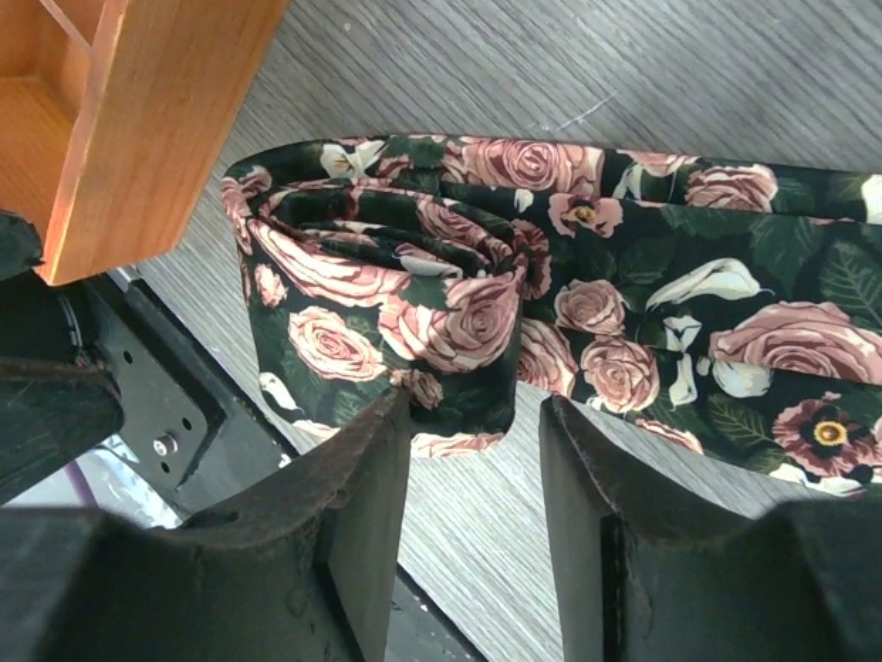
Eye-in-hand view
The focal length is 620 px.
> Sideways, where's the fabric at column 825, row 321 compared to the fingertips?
right: 7.4 cm
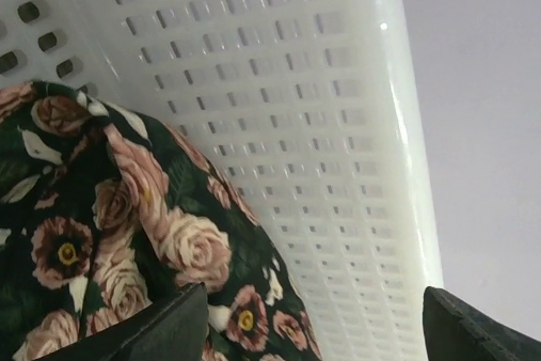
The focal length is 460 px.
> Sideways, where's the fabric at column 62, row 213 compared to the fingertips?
left: 7.9 cm
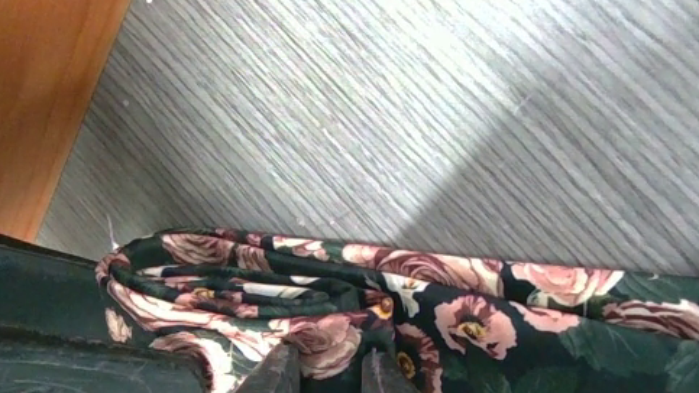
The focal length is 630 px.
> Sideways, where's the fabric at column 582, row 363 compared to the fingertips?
right: 4.8 cm
